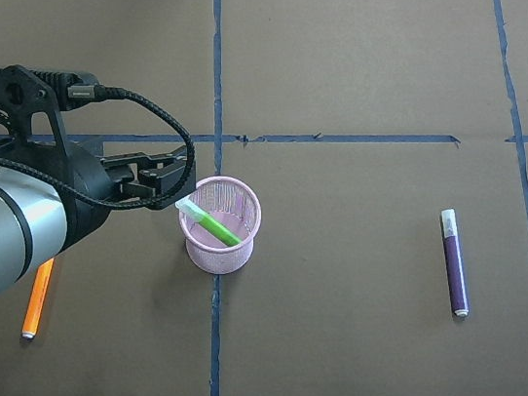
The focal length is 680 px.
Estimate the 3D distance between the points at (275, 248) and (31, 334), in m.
0.309
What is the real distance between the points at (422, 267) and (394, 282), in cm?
4.2
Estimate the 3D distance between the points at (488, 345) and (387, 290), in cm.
13.2
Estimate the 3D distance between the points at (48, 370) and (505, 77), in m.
0.710
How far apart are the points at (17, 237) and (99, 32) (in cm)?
60.6
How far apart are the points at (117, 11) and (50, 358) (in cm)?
49.2
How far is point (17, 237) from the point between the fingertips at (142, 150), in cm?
23.0
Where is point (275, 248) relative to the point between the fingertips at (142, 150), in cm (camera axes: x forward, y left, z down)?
21.9, -13.6, 9.9
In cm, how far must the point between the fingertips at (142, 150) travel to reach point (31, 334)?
30.4
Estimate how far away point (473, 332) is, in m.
0.809
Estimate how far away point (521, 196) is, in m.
0.870
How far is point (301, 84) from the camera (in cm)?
92.9
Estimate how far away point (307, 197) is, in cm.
86.9
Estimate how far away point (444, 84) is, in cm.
93.1
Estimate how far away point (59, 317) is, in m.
0.814
